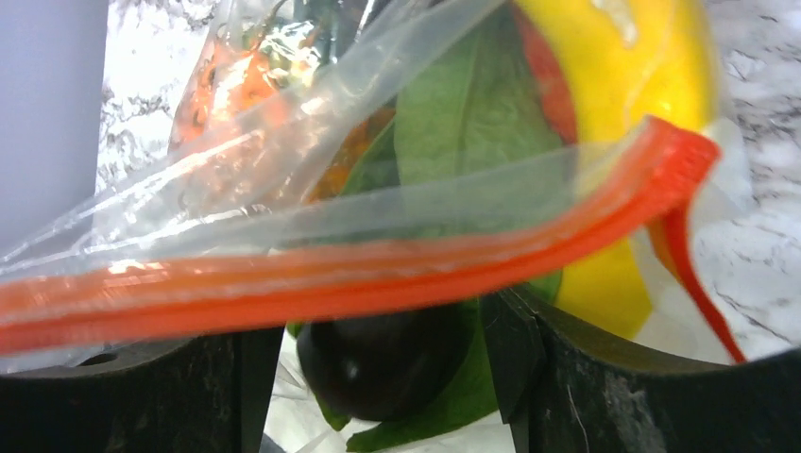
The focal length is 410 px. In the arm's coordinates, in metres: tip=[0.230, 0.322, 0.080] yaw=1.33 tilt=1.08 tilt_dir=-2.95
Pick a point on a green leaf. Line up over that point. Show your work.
Green leaf: pixel (466, 403)
Going straight down, the gripper lands at: (472, 271)
Error right in the image ≈ 0.016 m
Error up in the image ≈ -0.051 m
Image right, in the arm's axes = (cos(yaw), sin(yaw)) = (cos(1.33), sin(1.33)) = (0.238, 0.971)
Image up, in the arm's axes = (-sin(yaw), cos(yaw)) = (-0.971, 0.238)
Move = error right · image right + error up · image up = 0.016 · (0.238, 0.971) + (-0.051) · (-0.971, 0.238) = (0.053, 0.003) m
Target = tip + move = (0.230, 0.322) + (0.053, 0.003) = (0.283, 0.325) m
Length of the move = √(0.053² + 0.003²) = 0.053 m
Lined up before the move (within 0.02 m)? 0.053 ≥ 0.02, so no
